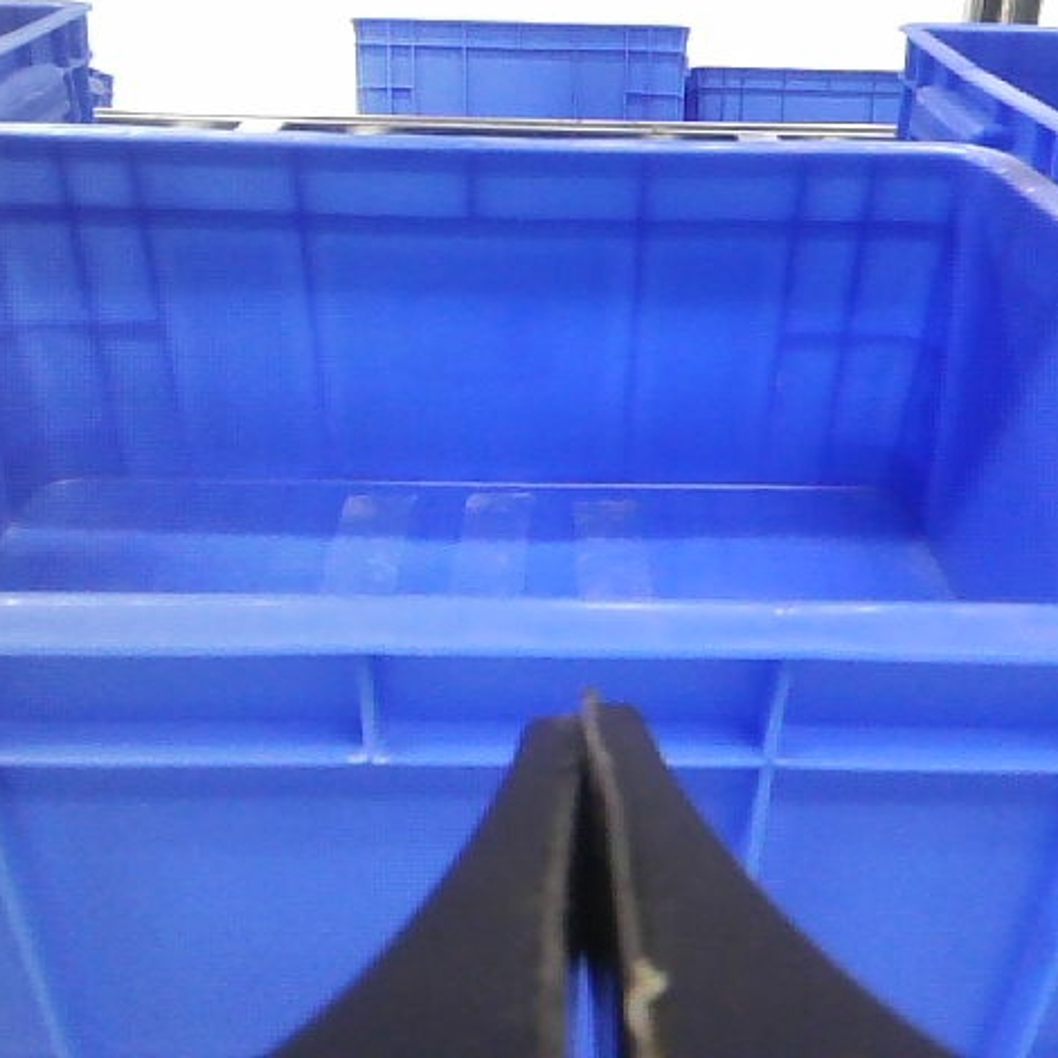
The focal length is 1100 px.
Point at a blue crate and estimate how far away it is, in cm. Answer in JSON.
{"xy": [426, 68], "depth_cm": 114.8}
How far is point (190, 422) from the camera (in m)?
0.478
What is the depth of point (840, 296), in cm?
45.3
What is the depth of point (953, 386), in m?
0.442
